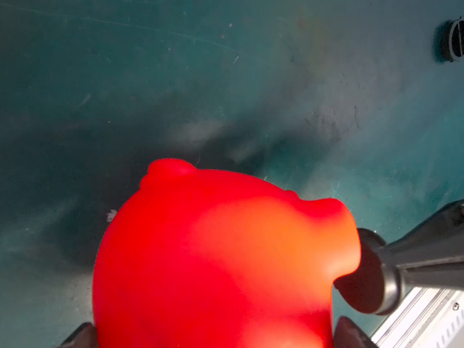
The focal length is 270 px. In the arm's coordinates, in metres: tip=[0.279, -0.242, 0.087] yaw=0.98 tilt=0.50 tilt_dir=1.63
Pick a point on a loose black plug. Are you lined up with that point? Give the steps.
Loose black plug: pixel (456, 38)
Spot straight below the gripper: (215, 313)
Gap right in the picture ≈ 0.263 m
Gap up in the picture ≈ 0.125 m
Picture right, in the arm's axes = (cos(yaw), sin(yaw)) = (cos(0.98), sin(0.98)) = (0.557, 0.830)
Picture up, in the arm's axes = (-sin(yaw), cos(yaw)) = (-0.830, 0.557)
Move = gap right × picture right + gap up × picture up = 0.263 × (0.557, 0.830) + 0.125 × (-0.830, 0.557) = (0.043, 0.288) m
New position = tip + move = (0.279, -0.242) + (0.043, 0.288) = (0.322, 0.046) m
Length of the move = √(0.043² + 0.288²) = 0.291 m
Lined up (within 0.02 m)? 0.291 ≥ 0.02, so no
